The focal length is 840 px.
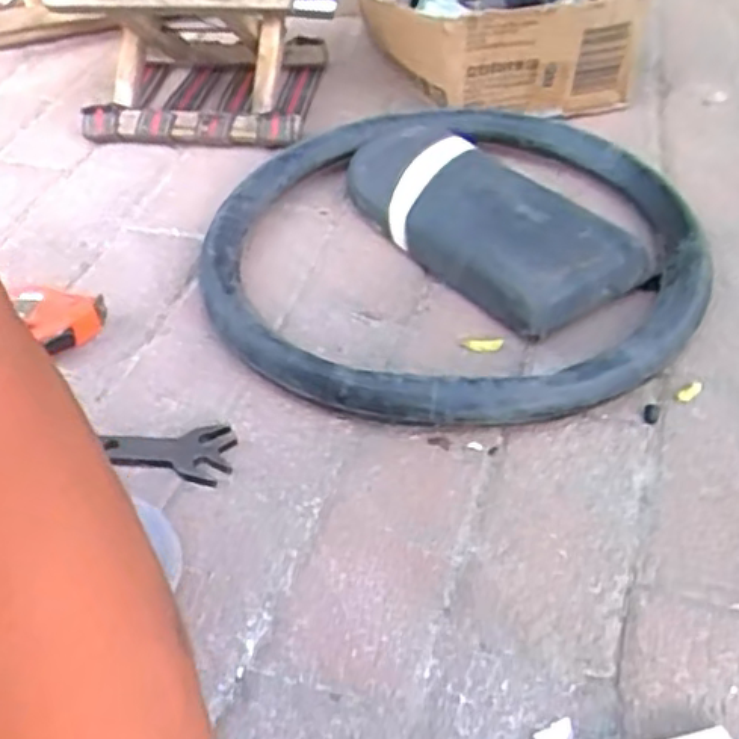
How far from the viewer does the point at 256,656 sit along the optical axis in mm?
488

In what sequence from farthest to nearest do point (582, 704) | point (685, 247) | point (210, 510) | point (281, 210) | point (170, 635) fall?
point (281, 210)
point (685, 247)
point (210, 510)
point (582, 704)
point (170, 635)

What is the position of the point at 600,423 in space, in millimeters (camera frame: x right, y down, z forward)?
(168, 39, 609)

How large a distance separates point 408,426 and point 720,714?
263mm

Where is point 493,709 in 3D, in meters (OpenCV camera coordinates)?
(0.068, 0.185, 0.461)

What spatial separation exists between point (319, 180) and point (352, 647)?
50.8 cm

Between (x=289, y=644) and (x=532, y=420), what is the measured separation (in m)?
0.229

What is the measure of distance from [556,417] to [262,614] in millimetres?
244

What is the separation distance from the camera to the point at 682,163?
0.887 meters

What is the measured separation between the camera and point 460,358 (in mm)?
671

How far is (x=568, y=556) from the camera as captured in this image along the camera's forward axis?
20.74 inches

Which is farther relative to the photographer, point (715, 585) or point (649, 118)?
point (649, 118)

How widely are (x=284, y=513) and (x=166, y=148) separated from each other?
525 millimetres

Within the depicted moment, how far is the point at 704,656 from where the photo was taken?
47.4 cm

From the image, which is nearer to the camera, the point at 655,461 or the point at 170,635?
the point at 170,635

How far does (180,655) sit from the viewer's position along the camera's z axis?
231mm

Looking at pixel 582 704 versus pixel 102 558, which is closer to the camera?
pixel 102 558

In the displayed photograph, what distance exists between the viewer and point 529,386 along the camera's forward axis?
59.0 centimetres

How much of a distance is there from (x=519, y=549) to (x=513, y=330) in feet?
0.651

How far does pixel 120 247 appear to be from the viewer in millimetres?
801

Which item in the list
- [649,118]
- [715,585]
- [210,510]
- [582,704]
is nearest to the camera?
[582,704]

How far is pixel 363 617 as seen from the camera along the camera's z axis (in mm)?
501

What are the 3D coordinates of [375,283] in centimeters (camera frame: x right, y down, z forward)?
(0.5, -7.6, 73.6)
